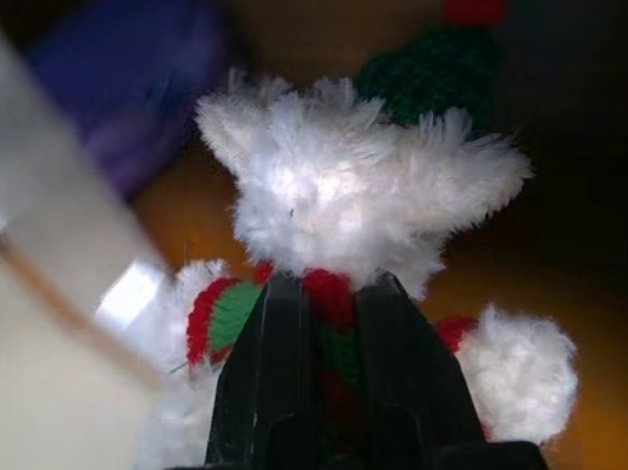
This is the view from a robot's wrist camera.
1. How far off is pixel column 285, row 167 from whoever took this picture? Round it.
Approximately 4 inches
2. Determine whether pixel column 484, row 469 or pixel column 469, row 342 is closer to the camera.
Pixel column 484, row 469
3. How much distance separates the camera from pixel column 376, row 237? Round it.
Approximately 4 inches
4. quick check: pixel column 425, row 191 or pixel column 303, row 357 closer to cam?
Pixel column 303, row 357
5. Say the depth of pixel column 208, row 461. Round it.
Approximately 3 inches
6. Between pixel column 484, row 469 and pixel column 469, row 342, what's the distance? Round it.
Approximately 2 inches
7. Measure pixel column 285, row 167 to pixel column 376, row 237, straight line. Round it.
Approximately 1 inch
